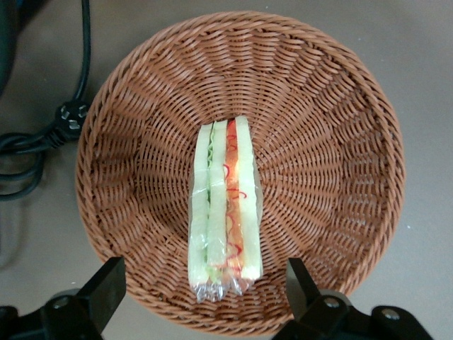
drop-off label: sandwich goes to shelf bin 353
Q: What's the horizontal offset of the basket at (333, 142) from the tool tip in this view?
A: right: 12.0 cm
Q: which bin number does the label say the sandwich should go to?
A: bin 353
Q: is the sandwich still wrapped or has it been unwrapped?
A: it's still wrapped in clear plastic.
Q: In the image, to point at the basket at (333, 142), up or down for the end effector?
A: up
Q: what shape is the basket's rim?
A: the rim is round, like a circle.
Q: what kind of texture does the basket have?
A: a woven wicker texture
